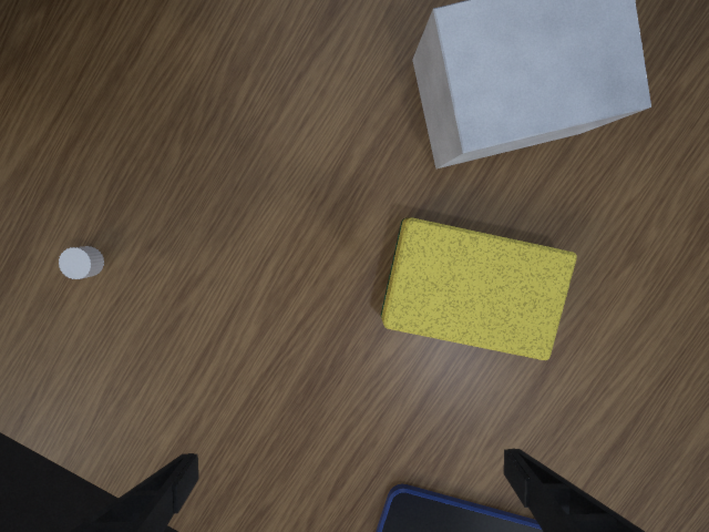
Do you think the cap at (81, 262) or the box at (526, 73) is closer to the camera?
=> The box is closer.
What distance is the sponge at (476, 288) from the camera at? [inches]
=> That's 9.9 in.
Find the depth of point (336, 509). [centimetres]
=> 29.3 cm, roughly.
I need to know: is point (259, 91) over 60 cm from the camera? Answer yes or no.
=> no
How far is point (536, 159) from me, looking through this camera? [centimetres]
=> 26.8 cm from the camera.
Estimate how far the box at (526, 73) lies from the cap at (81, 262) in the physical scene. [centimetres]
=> About 27.6 cm, straight-line.
